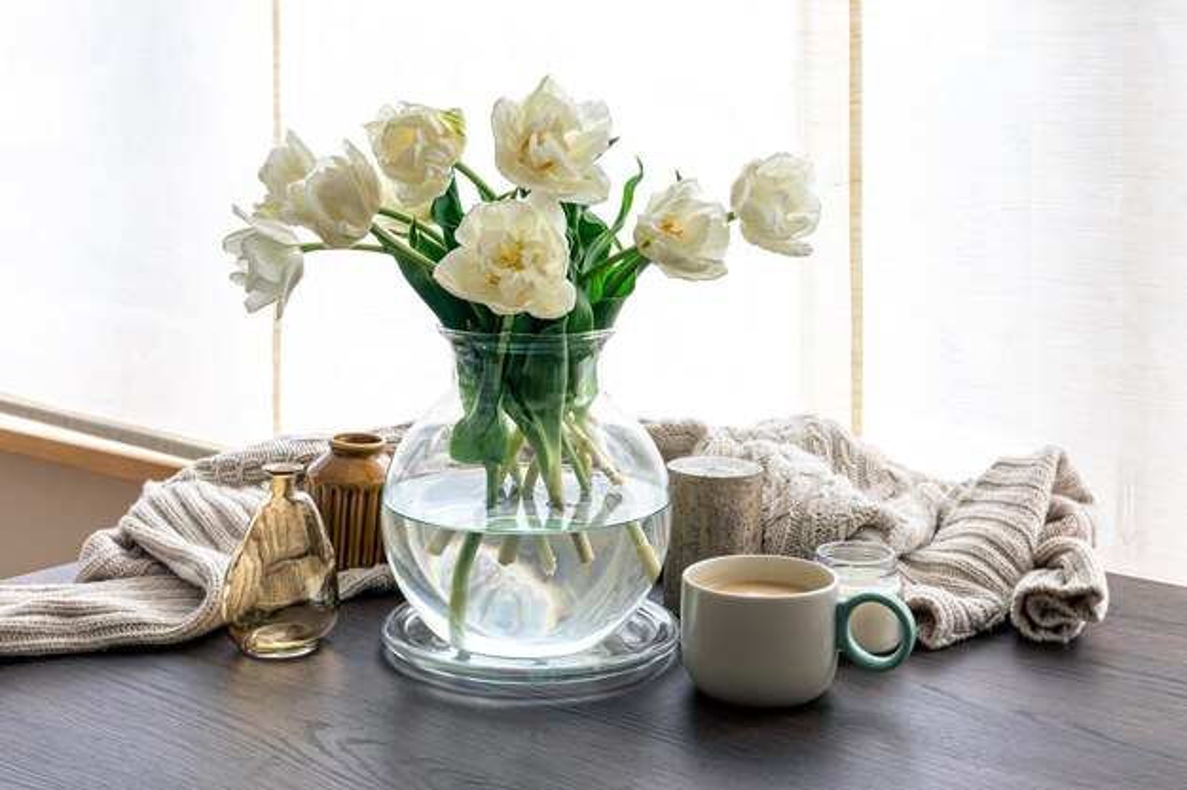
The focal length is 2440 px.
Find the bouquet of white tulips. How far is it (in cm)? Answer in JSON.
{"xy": [511, 254], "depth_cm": 130.6}
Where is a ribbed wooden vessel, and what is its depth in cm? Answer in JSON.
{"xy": [351, 497], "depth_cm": 157.3}
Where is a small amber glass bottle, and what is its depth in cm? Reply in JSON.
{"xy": [281, 574], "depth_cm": 143.6}
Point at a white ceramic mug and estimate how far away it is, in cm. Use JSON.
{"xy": [774, 629], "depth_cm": 134.9}
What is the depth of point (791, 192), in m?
1.37
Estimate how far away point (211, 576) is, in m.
1.48
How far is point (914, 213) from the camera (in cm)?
188.5
